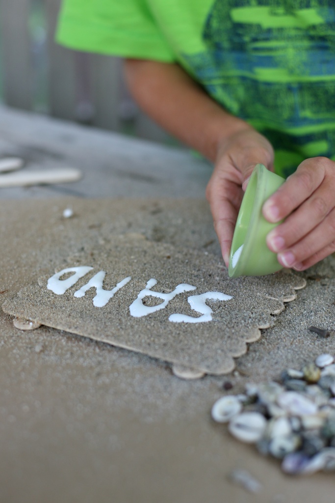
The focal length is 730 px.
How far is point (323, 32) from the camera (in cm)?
48.4
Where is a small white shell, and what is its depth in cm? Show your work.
Position in the image: (296, 404)
Opposite edges: (277, 397), (317, 411)
Size in pixels = √((317 - 277)² + (411 - 397)²) = 42 px
Actual size ≈ 1.9 cm
Distance = focal length × actual size / size in pixels = 730 × 1.9 / 42 = 33.0 cm
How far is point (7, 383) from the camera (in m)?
0.356
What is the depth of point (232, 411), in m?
0.338
